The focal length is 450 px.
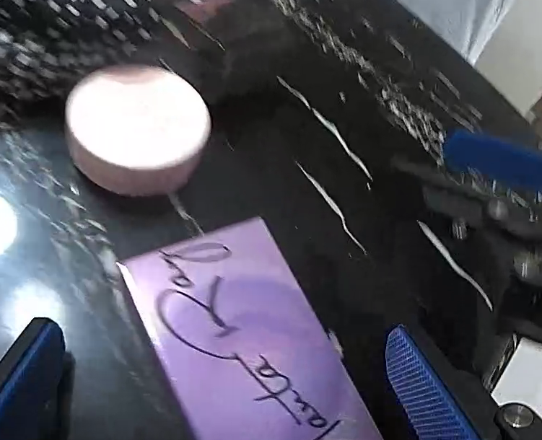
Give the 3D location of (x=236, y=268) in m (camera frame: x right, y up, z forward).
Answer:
(-0.010, -0.015, 0.134)

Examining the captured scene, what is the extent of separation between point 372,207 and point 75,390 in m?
0.137

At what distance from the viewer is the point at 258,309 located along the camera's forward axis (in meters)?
0.130

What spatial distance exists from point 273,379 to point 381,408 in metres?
0.050

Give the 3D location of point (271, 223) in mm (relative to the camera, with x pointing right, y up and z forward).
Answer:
(0, -2, 166)

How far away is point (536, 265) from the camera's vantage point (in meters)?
0.091

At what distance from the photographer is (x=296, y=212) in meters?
0.173

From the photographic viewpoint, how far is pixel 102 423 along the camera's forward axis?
0.367 ft

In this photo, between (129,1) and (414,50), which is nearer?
(129,1)

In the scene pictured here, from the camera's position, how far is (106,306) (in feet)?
0.426

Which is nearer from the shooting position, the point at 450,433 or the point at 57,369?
the point at 450,433

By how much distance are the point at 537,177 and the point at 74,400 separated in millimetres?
194

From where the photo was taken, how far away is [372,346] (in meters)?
0.154

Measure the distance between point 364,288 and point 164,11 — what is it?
0.173m

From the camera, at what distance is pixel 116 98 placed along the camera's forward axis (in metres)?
0.145

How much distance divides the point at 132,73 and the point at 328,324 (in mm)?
116

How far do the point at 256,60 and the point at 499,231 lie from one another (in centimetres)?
11.4

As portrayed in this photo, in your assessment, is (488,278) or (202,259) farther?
(488,278)

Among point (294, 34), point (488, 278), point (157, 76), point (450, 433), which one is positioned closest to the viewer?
point (450, 433)

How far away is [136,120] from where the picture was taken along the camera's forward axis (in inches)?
5.61

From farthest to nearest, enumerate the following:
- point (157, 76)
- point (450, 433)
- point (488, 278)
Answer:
point (488, 278) > point (157, 76) > point (450, 433)

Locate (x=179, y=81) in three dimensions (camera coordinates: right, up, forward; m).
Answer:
(-0.034, 0.052, 0.159)

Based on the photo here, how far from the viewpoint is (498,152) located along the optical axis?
0.582ft
